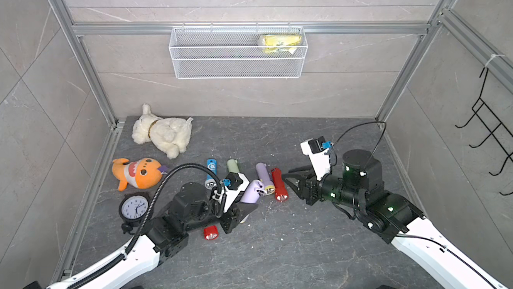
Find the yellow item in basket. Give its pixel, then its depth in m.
(270, 44), 0.871 m
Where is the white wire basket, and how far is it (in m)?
(258, 51), 0.915 m
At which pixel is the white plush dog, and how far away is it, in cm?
(171, 136), 103.7 cm
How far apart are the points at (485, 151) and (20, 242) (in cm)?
127.7
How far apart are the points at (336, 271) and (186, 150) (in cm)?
67.5
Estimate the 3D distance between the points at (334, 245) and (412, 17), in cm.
78.7
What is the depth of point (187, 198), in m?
0.565
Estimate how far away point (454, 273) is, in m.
0.437
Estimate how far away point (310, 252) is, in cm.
87.2
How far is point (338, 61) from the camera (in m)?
1.051
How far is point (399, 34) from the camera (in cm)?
97.1
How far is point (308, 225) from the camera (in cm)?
92.9
